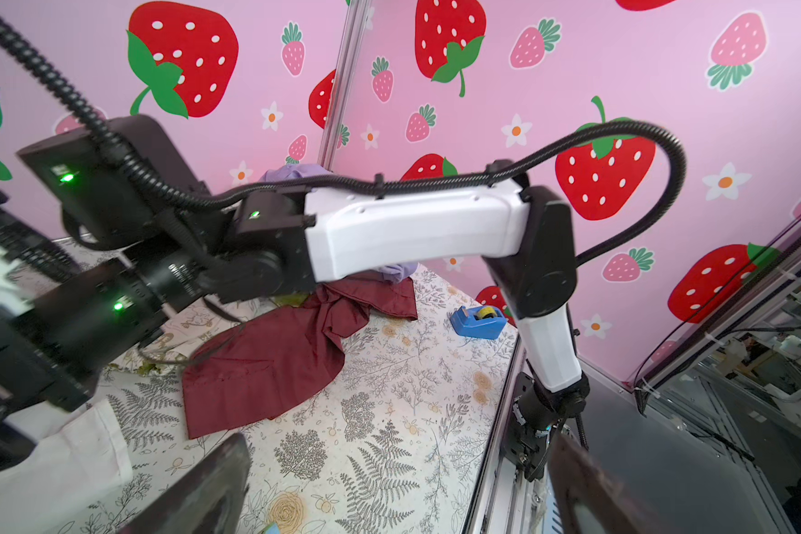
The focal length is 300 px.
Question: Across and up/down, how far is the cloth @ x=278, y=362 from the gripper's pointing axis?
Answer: Left 0.177 meters / down 0.222 meters.

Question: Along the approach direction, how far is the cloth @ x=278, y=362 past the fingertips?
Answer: 0.284 meters.

